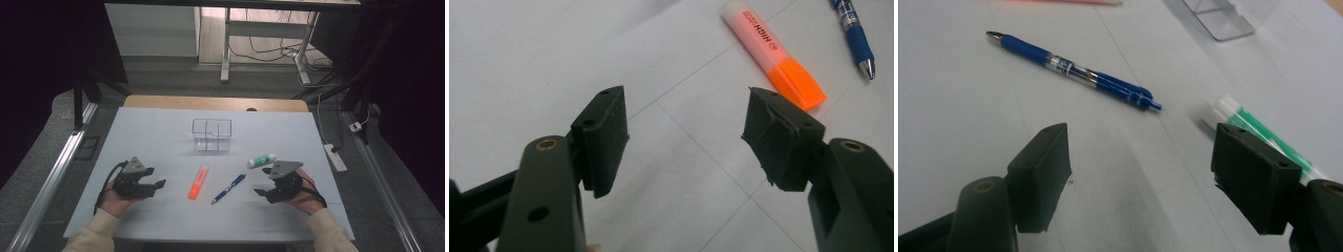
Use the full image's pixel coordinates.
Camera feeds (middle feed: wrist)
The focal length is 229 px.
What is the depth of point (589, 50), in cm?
18.8
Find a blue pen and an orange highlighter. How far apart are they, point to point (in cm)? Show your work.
Blue pen: at (856, 36), depth ≈ 19.7 cm
Orange highlighter: at (771, 50), depth ≈ 17.9 cm
Gap across the image ≈ 8.4 cm
Depth gap = 19.7 − 17.9 = 1.8 cm
Distance = √(gap across the image² + depth gap²) = √(8.4² + 1.8²) = 8.6 cm
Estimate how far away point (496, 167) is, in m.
0.142
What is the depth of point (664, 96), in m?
0.172
